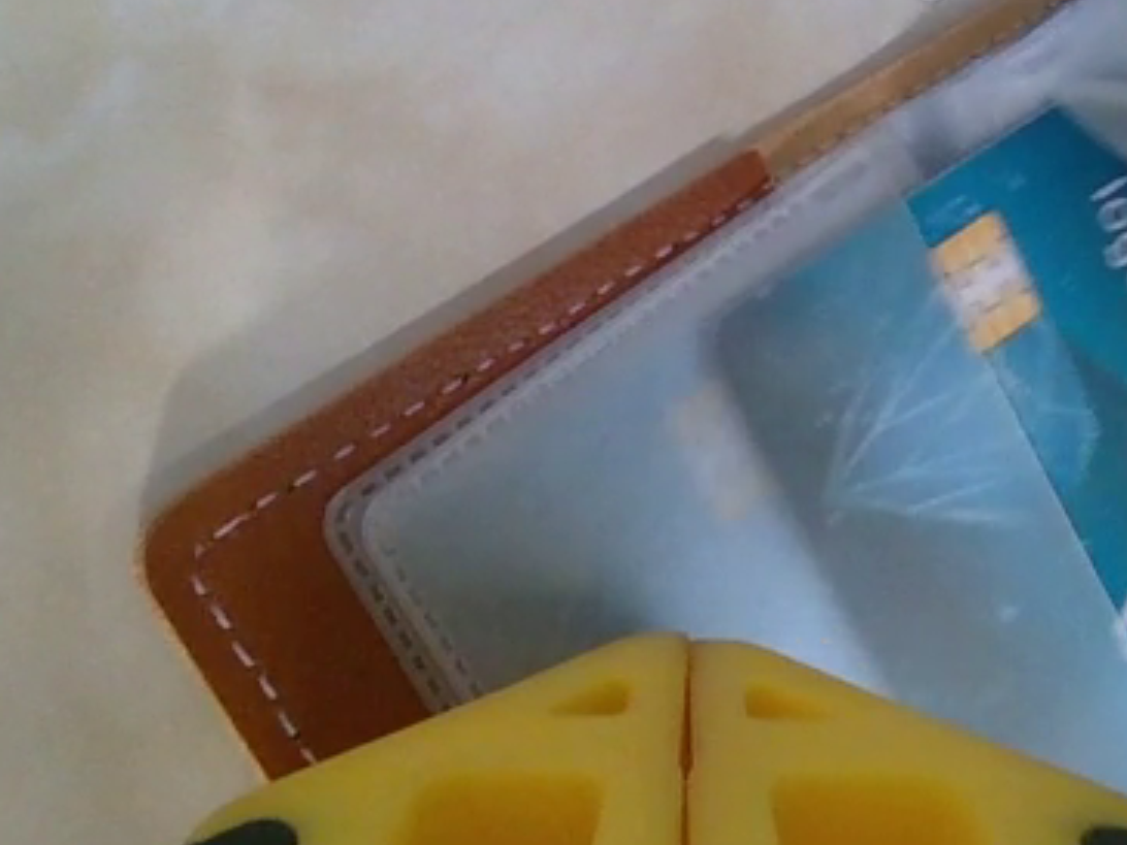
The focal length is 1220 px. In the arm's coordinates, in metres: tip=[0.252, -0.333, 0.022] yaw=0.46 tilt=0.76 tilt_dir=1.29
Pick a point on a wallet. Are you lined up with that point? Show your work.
Wallet: pixel (320, 657)
Going straight down, the gripper lands at: (631, 678)
Error right in the image ≈ -0.026 m
Error up in the image ≈ 0.005 m
Image right, in the arm's axes = (cos(yaw), sin(yaw)) = (cos(0.46), sin(0.46)) = (0.896, 0.444)
Image up, in the arm's axes = (-sin(yaw), cos(yaw)) = (-0.444, 0.896)
Move = error right × image right + error up × image up = -0.026 × (0.896, 0.444) + 0.005 × (-0.444, 0.896) = (-0.026, -0.007) m
Goal = tip + move = (0.252, -0.333) + (-0.026, -0.007) = (0.226, -0.340) m
Length of the move = √((-0.026)² + (-0.007)²) = 0.027 m
Lined up (within 0.02 m)? 0.027 ≥ 0.02, so no
